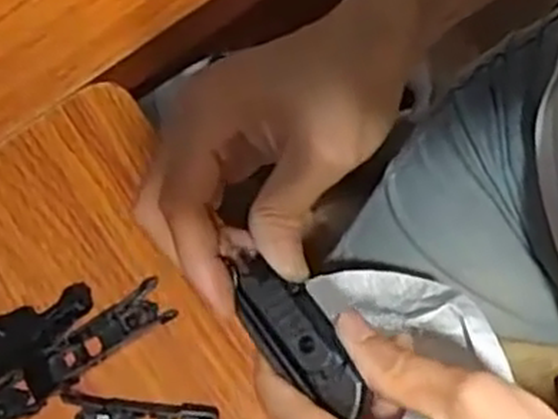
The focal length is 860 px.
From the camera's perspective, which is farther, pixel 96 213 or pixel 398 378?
pixel 96 213

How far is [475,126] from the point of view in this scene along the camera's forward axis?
0.50m

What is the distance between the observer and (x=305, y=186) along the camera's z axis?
0.30 meters

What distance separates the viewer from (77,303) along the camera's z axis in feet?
1.24

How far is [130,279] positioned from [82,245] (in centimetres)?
2.8

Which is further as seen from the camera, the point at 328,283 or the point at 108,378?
the point at 328,283

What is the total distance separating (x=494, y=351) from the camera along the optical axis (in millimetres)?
388

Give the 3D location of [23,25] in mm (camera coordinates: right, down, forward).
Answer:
(-126, -91, 426)

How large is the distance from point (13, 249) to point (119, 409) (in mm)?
89

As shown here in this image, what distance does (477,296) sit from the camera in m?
0.49

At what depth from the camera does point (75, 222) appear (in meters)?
0.40

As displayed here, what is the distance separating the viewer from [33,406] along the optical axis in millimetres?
371

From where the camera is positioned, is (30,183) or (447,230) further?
(447,230)

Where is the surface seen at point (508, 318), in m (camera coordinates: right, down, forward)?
(0.134, 0.063, 0.499)

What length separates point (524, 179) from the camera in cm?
46.9

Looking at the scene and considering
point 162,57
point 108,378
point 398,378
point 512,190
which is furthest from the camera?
point 512,190

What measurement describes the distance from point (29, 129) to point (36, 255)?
6.0cm

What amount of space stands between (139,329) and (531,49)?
0.28m

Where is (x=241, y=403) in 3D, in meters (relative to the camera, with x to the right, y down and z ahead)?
(-0.016, 0.083, 0.367)

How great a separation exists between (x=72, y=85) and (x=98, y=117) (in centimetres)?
2.7

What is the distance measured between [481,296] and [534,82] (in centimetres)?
12.6

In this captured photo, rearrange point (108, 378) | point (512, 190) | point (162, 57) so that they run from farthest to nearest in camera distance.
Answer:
point (512, 190), point (162, 57), point (108, 378)

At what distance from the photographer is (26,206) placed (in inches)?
15.72
